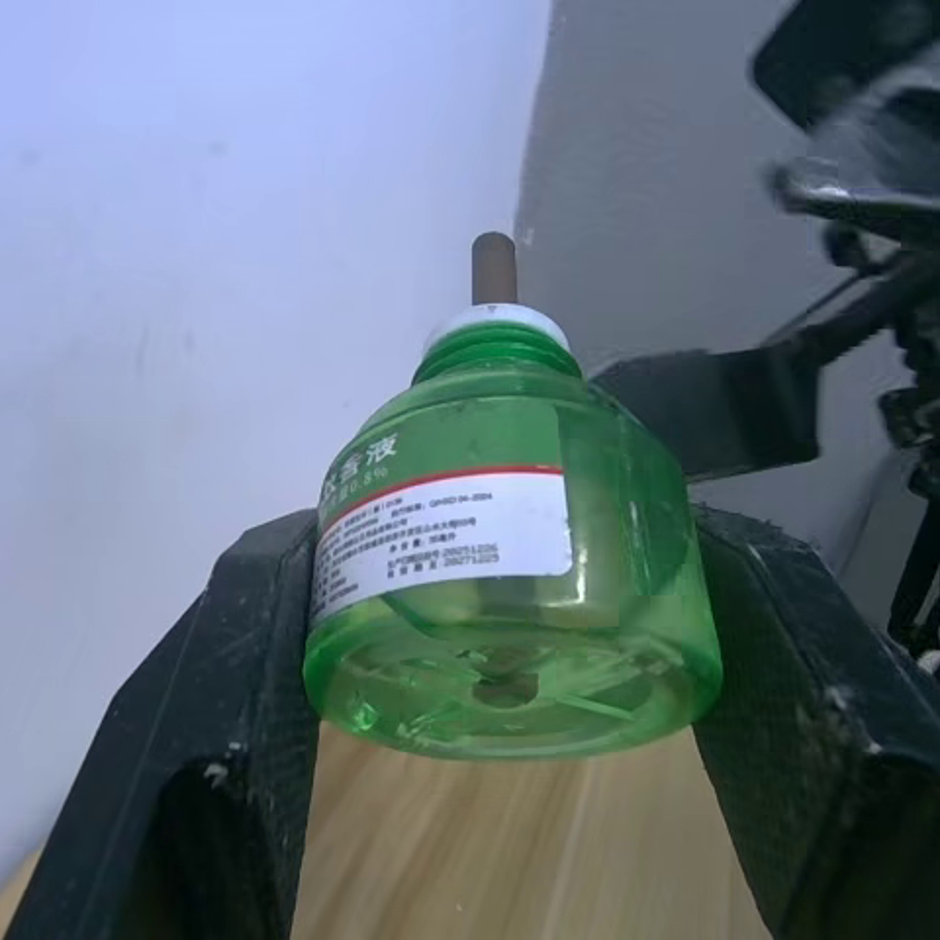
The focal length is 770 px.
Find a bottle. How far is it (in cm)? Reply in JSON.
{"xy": [512, 606], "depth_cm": 6.4}
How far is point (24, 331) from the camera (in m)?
0.23
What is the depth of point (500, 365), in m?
0.08
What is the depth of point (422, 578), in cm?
6.6
